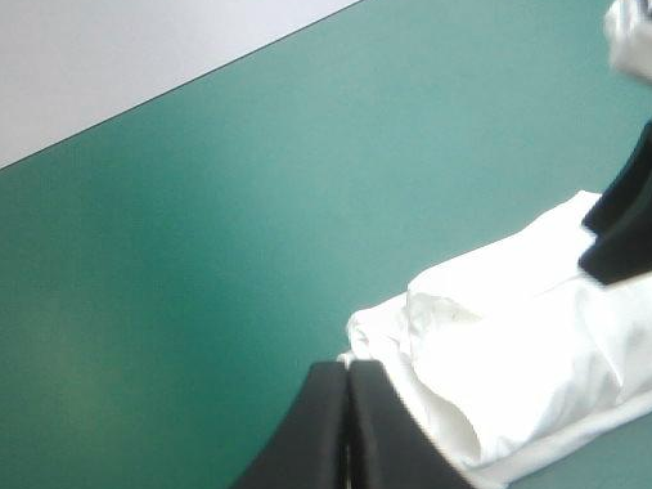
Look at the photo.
* **the T-shirt located at <542, 348> depth value:** 40 cm
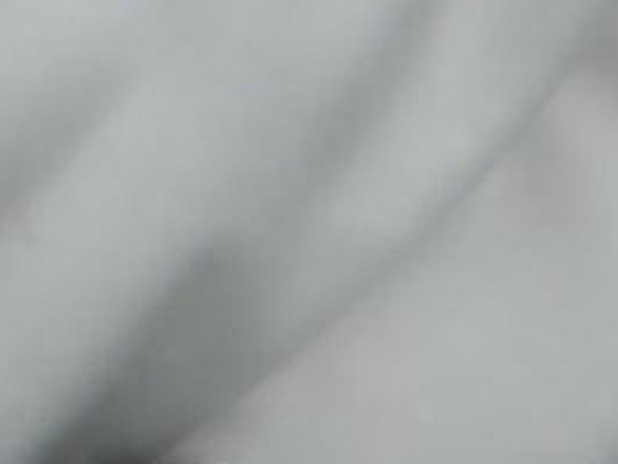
* **the T-shirt located at <111, 167> depth value:** 12 cm
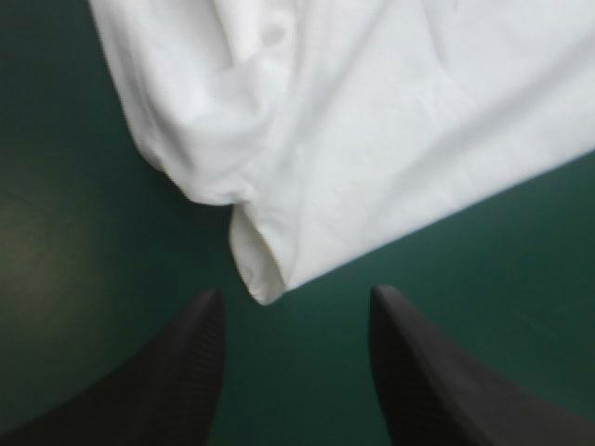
* **the T-shirt located at <372, 122> depth value:** 22 cm
